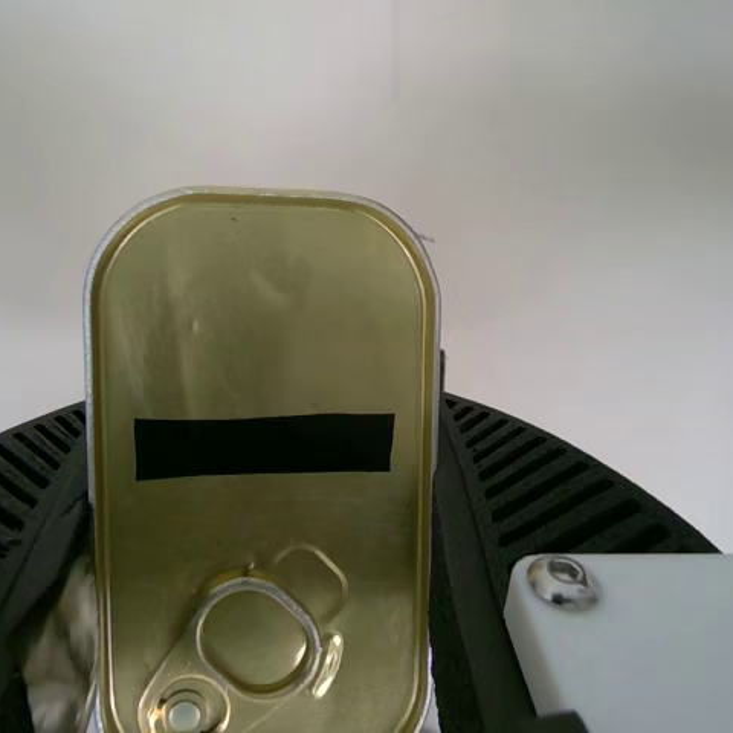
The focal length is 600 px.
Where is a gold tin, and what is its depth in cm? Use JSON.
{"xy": [269, 338], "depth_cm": 9.9}
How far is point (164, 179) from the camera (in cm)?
27.1
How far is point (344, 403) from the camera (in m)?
0.101
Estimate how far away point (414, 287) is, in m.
0.101
